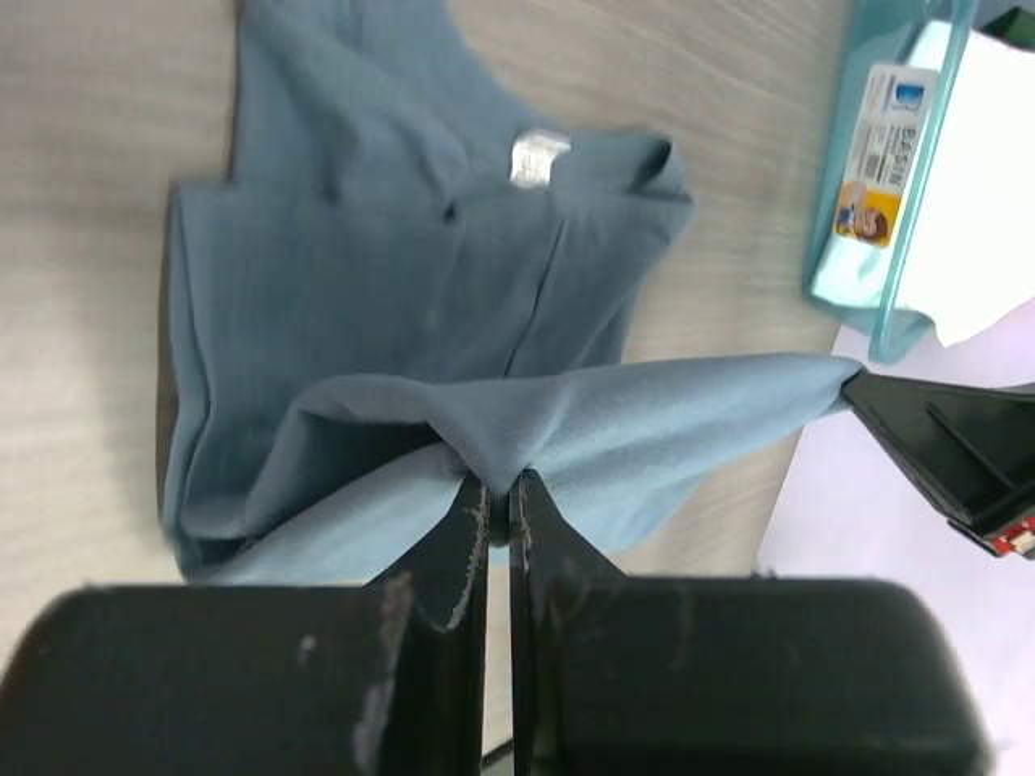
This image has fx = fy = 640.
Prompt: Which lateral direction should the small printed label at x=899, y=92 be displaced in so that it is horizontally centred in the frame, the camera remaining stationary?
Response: left

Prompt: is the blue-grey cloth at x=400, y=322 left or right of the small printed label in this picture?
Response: left

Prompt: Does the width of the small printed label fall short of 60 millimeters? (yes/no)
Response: yes

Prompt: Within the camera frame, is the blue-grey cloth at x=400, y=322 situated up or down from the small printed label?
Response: down

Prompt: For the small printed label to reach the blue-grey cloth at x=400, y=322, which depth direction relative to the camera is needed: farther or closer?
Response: closer

